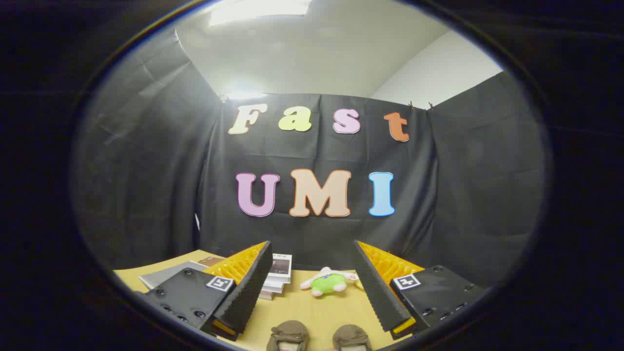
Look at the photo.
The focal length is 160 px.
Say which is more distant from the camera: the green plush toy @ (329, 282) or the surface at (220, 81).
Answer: The surface at (220, 81), by depth.
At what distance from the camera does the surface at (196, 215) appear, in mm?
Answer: That's 930 mm.
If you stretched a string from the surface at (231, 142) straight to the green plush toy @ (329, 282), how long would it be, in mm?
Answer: It comes to 1214 mm.
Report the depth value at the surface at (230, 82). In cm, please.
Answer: Roughly 191.0 cm from the viewpoint.
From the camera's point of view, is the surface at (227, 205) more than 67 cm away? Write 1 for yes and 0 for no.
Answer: 1
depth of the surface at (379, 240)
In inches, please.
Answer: Depth: 34.2 in.
